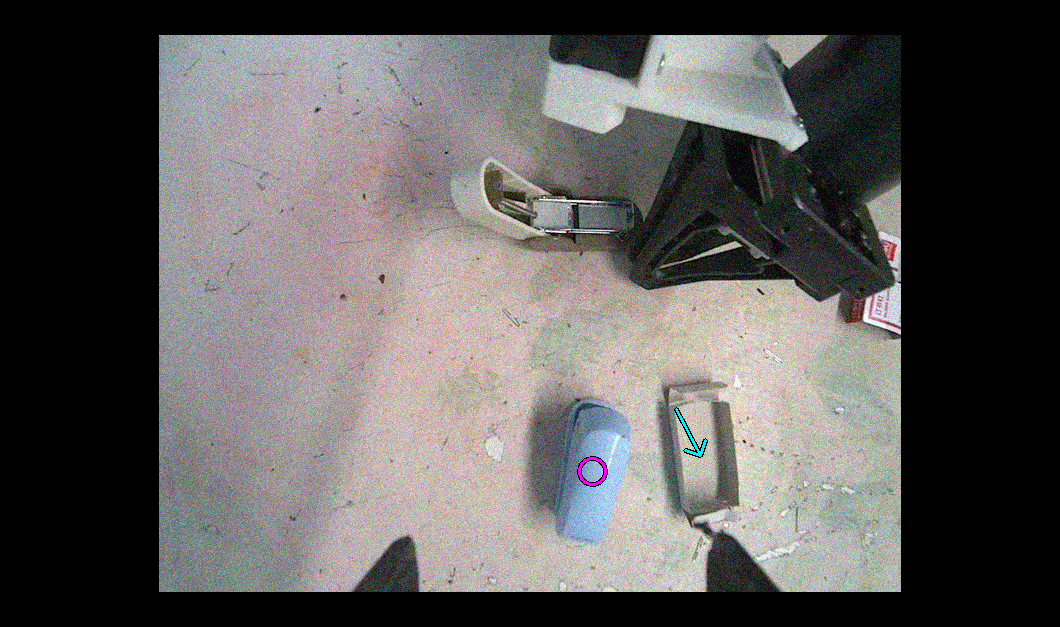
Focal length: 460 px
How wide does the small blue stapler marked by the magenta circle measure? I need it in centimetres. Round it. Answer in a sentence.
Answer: Measured across, the small blue stapler marked by the magenta circle comes to 3 centimeters.
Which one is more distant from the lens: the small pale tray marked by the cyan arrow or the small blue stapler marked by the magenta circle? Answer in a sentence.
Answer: Seen from the camera, of the small pale tray marked by the cyan arrow and the small blue stapler marked by the magenta circle the further one is the small pale tray.
